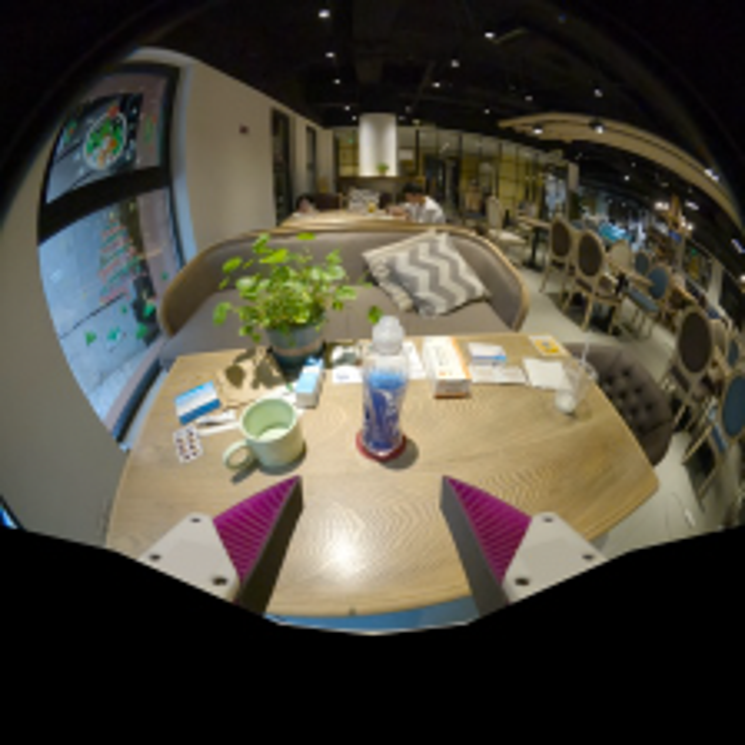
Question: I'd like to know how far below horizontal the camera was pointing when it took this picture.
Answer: 40 degrees

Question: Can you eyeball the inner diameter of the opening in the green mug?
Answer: 0.092 m

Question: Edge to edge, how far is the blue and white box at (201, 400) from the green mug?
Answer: 0.120 m

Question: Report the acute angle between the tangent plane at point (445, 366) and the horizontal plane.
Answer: 0 degrees

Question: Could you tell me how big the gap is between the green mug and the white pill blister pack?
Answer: 0.054 m

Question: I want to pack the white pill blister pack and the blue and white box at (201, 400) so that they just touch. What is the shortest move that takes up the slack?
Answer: 0.015 m

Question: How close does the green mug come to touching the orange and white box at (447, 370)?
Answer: 0.276 m

